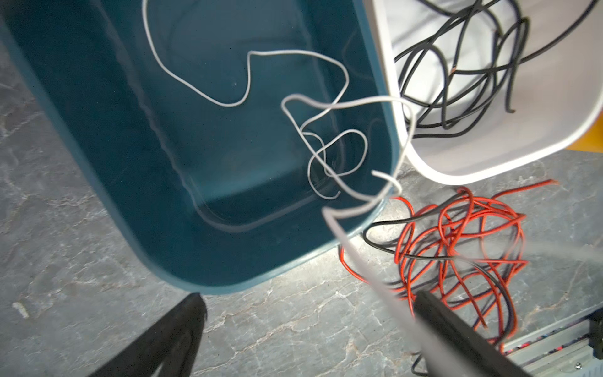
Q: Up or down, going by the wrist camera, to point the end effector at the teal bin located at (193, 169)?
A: up
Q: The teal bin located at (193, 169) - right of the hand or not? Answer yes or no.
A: No.
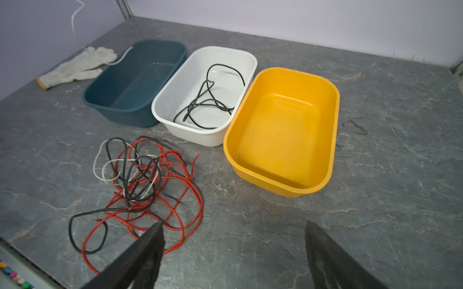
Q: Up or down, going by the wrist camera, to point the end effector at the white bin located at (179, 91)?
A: up
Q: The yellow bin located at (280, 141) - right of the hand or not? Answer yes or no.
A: Yes.
